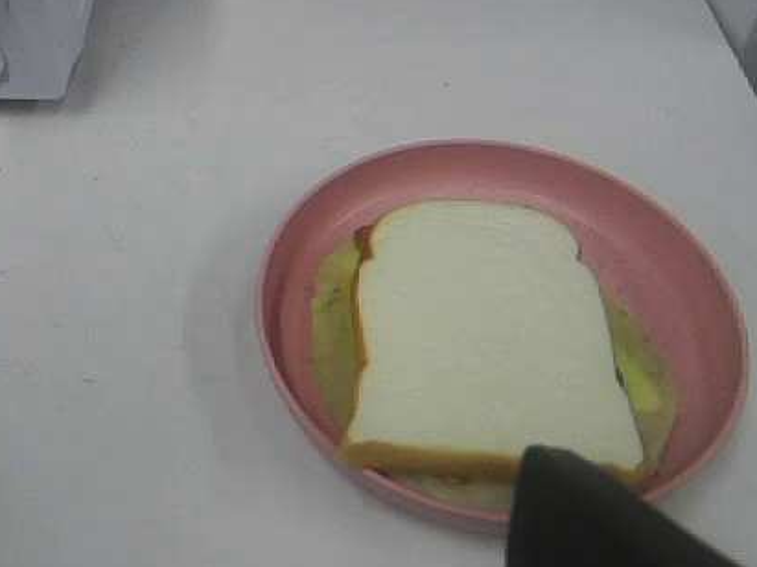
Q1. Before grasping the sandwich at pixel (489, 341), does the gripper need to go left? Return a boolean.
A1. false

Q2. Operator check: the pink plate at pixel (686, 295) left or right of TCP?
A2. right

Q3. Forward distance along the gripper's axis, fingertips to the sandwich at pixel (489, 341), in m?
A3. 0.23

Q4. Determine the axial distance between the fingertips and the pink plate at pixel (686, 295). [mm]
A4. 283

